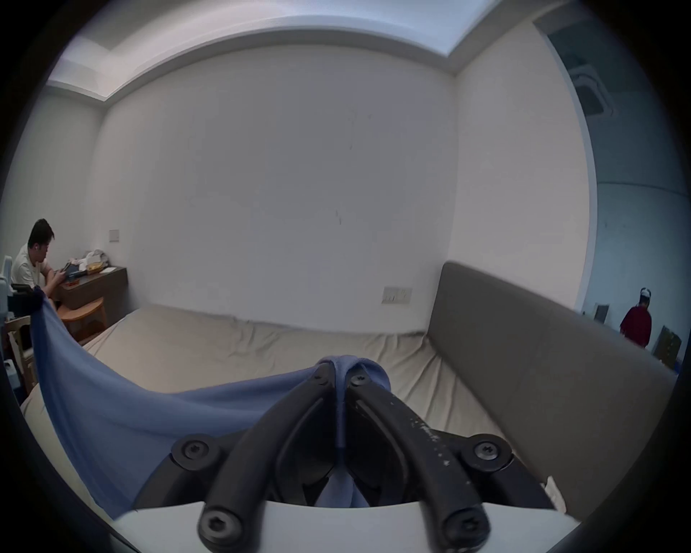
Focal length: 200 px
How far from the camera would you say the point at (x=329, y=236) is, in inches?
About 42.0 inches.
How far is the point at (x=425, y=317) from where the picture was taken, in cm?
About 123.2 centimeters.
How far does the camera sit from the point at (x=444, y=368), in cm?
About 89.9 centimeters.
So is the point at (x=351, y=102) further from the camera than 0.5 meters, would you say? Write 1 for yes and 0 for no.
1
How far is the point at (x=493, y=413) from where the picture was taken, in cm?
About 53.6 centimeters.
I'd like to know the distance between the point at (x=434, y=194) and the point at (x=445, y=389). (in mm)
About 1023 millimeters.
